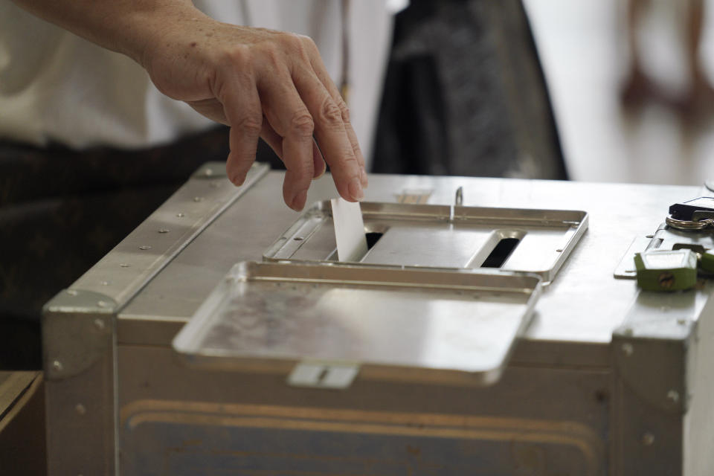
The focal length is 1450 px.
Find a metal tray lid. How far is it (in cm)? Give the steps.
Pixel: (361, 318)
Endpoints: (191, 318), (530, 315)
Size in pixels = √((530 - 191)² + (318 - 315)²) = 339 px
True size ≈ 18.5 cm
Distance from the camera = focal length · true size / size in pixels = 1450 · 18.5 / 339 = 79.1 cm
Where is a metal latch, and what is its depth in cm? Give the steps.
Pixel: (323, 375)
Endpoints: (288, 375), (358, 372)
Size in pixels = √((358 - 288)² + (375 - 372)²) = 70 px
True size ≈ 3.5 cm
Distance from the camera = focal length · true size / size in pixels = 1450 · 3.5 / 70 = 72.5 cm
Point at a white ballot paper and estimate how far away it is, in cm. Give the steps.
Pixel: (349, 230)
Endpoints: (343, 198), (354, 260)
Size in pixels = √((354 - 343)² + (260 - 198)²) = 63 px
True size ≈ 3.9 cm
Distance from the camera = focal length · true size / size in pixels = 1450 · 3.9 / 63 = 89.8 cm
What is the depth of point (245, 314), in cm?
79.3
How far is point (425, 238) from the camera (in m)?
0.939
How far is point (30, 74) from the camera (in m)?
1.206
